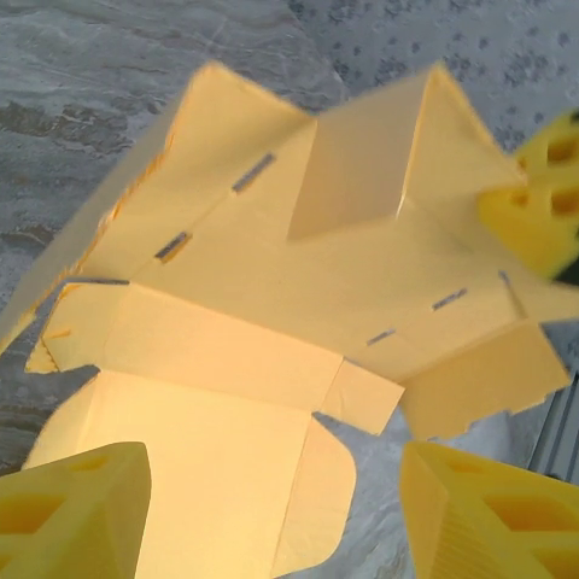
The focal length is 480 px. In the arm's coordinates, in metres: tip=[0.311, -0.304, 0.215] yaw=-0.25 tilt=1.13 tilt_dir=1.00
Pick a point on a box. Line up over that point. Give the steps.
Box: at (238, 327)
Going straight down, the gripper lands at: (50, 545)
Error right in the image ≈ 0.046 m
Error up in the image ≈ 0.092 m
Image right, in the arm's axes = (cos(yaw), sin(yaw)) = (cos(-0.25), sin(-0.25)) = (0.969, -0.247)
Image up, in the arm's axes = (-sin(yaw), cos(yaw)) = (0.247, 0.969)
Move = error right * image right + error up * image up = 0.046 * (0.969, -0.247) + 0.092 * (0.247, 0.969) = (0.067, 0.078) m
Goal = tip + move = (0.311, -0.304) + (0.067, 0.078) = (0.378, -0.226) m
Distance to move = sqrt(0.067^2 + 0.078^2) = 0.103 m
Lined up to begin with (within 0.02 m)? 0.103 >= 0.02, so no
